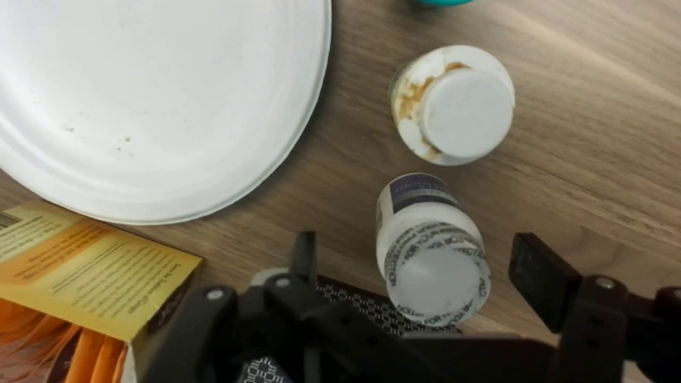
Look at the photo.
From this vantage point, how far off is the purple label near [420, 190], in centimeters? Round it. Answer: 18
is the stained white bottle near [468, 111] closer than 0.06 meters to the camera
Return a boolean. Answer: false
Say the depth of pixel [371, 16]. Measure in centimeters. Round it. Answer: 20
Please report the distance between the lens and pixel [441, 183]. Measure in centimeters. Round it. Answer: 21
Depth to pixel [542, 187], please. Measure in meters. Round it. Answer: 0.22
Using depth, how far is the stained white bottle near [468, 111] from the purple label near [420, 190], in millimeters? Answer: 71
